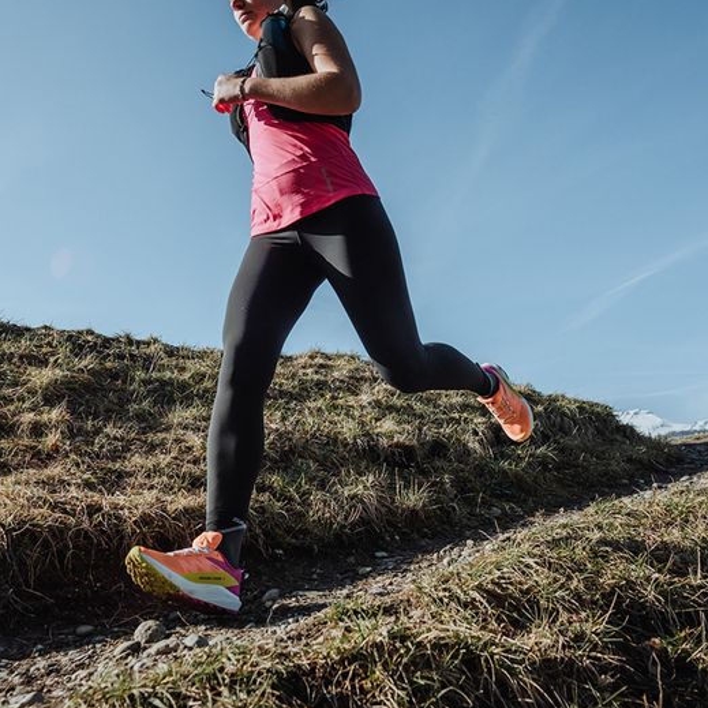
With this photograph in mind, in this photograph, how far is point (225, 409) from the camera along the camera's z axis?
334 cm

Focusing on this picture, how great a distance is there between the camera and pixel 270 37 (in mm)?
3596

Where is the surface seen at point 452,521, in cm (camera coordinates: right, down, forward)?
(74, 129, 515)

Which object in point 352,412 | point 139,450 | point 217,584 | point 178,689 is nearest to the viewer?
point 178,689

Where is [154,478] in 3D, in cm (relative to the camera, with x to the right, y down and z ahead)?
(-156, 97, 504)

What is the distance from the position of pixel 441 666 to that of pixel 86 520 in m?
2.32

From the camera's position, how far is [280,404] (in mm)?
7562

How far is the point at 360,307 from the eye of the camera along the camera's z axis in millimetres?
3495

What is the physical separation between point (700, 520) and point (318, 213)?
2.61 m

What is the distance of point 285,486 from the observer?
4.88m

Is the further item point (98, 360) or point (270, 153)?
point (98, 360)

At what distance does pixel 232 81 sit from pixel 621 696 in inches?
133

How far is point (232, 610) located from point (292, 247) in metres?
1.86

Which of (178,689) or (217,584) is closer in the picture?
(178,689)

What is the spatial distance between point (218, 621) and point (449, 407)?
5.23 meters

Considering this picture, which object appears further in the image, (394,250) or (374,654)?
(394,250)

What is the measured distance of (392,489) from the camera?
17.6 ft

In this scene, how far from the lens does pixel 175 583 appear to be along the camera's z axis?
2.99m

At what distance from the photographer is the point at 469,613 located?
2443 millimetres

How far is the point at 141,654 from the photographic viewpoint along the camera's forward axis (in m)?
2.51

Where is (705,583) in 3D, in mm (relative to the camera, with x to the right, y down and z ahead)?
(1482, 972, 2917)

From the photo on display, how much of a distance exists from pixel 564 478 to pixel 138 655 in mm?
5117

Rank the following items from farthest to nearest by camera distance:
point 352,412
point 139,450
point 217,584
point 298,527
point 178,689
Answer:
point 352,412 > point 139,450 > point 298,527 > point 217,584 > point 178,689
